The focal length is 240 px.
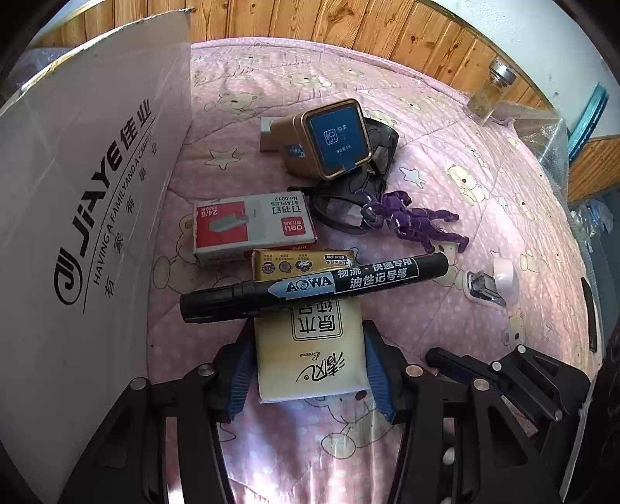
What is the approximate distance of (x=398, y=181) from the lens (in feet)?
0.66

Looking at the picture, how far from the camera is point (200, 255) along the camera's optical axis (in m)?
0.12

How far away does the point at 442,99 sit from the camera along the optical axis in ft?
1.27

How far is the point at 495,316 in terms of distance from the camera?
0.16m

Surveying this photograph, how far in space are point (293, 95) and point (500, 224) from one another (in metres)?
0.29

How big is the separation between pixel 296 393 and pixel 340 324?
0.04m

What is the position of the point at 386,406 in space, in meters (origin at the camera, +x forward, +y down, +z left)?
(0.070, 0.050, -0.027)

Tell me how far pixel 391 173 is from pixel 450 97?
496 mm

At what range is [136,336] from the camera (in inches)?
3.90

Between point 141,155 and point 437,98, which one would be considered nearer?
point 141,155

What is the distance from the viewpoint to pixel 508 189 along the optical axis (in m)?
0.27

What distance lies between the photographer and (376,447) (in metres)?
0.10

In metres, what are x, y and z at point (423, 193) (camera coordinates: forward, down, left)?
(0.202, -0.066, -0.108)

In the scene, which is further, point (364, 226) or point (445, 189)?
point (445, 189)

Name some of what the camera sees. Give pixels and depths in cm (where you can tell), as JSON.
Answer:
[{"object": "black marker", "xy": [310, 287], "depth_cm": 9.9}, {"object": "white cardboard box", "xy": [85, 193]}, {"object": "blue lid", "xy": [337, 140], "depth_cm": 13.6}, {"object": "clear plastic bag", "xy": [550, 135]}, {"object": "small gold box", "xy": [302, 264], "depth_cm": 11.9}, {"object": "cream tissue pack", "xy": [314, 372], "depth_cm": 10.0}]

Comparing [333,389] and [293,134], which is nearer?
[333,389]

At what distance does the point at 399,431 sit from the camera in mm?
112

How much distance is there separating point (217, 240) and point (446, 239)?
16.8 centimetres
